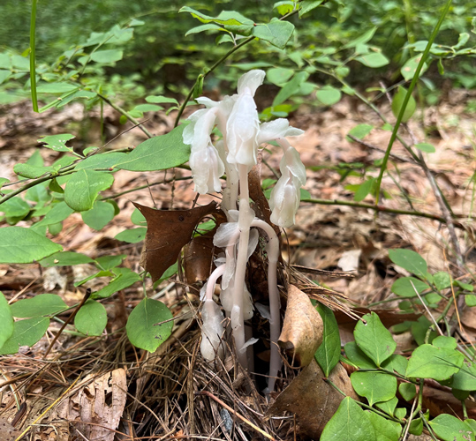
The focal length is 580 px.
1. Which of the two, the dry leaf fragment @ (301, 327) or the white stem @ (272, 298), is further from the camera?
The white stem.
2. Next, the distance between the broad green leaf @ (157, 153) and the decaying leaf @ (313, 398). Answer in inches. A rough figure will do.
Approximately 5 in.
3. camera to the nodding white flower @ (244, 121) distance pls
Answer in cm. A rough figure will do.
Approximately 25 cm.
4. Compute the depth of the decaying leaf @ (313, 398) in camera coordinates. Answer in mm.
Approximately 280 mm.
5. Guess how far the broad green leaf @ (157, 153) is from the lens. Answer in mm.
Approximately 267 mm.
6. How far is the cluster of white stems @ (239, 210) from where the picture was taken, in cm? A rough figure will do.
Approximately 27 cm.
